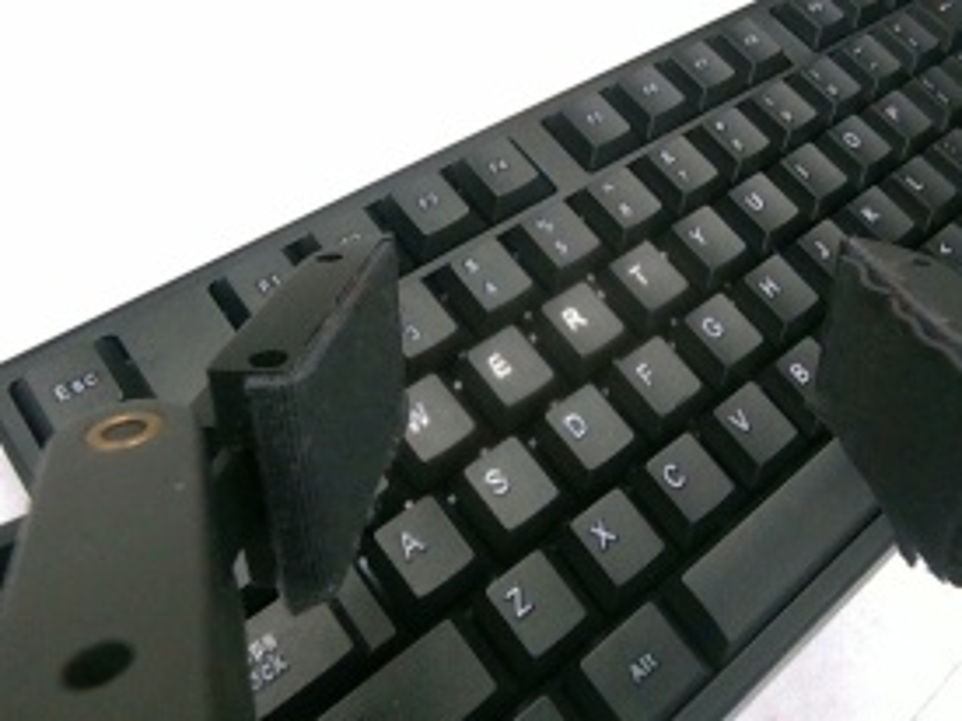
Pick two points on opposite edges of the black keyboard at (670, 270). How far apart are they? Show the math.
Actual size ≈ 13.4 cm
Endpoints: (581, 85), (835, 608)
Apparent size = sqrt((835 - 581)^2 + (608 - 85)^2) = 581 px
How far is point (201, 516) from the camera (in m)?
0.064
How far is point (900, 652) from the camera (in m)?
0.152
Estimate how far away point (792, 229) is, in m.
0.183
